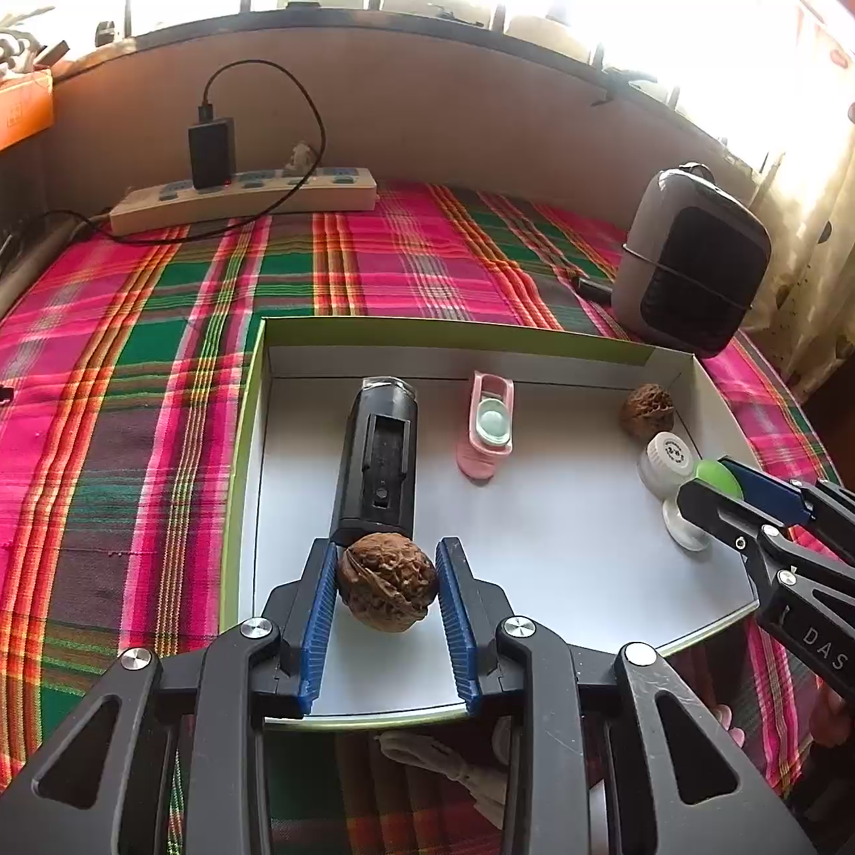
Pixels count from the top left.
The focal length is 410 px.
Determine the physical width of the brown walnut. ~2.7 cm
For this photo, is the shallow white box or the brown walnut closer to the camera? The brown walnut
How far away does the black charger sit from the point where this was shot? ~26.9 cm
